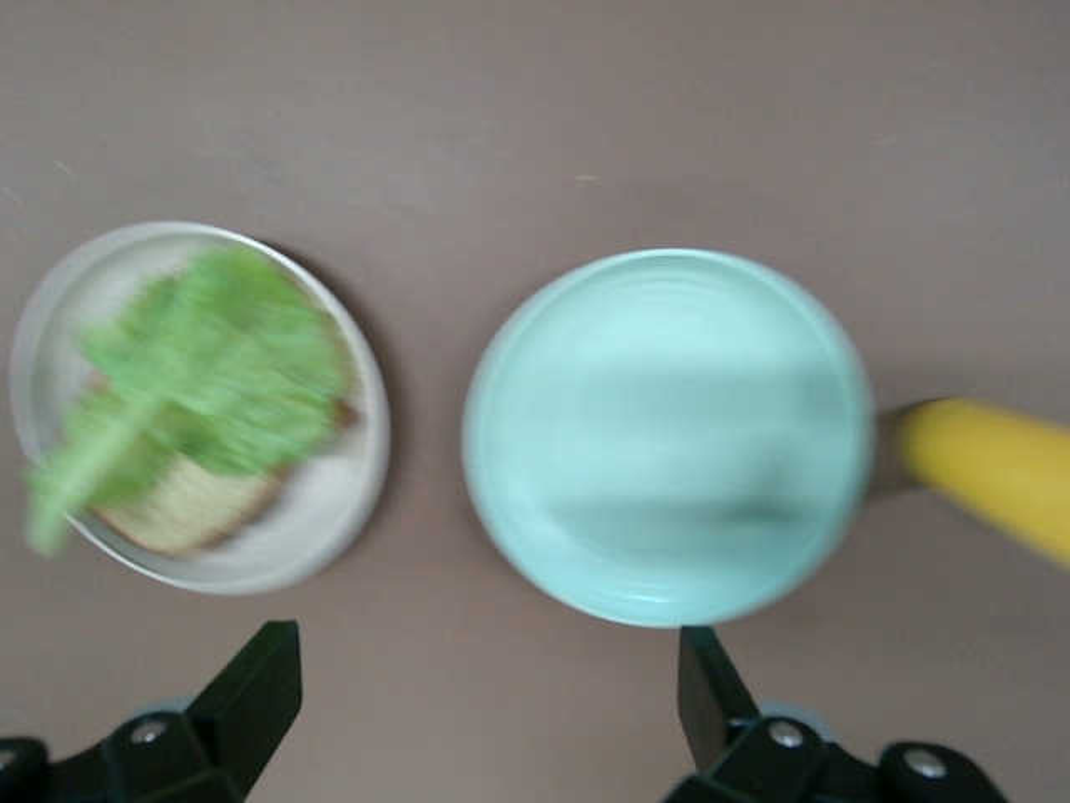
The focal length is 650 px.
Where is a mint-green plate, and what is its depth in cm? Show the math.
Pixel: (671, 414)
Opposite edges: (463, 438), (870, 438)
Size in the image = 870 - 463 = 407 px
True size ≈ 20.4 cm
Distance = focal length * true size / size in the image = 650 * 20.4 / 407 = 32.6 cm
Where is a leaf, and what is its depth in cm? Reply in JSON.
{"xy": [221, 363], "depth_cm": 31.6}
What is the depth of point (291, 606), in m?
0.39
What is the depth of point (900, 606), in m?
0.36
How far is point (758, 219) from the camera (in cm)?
32.8
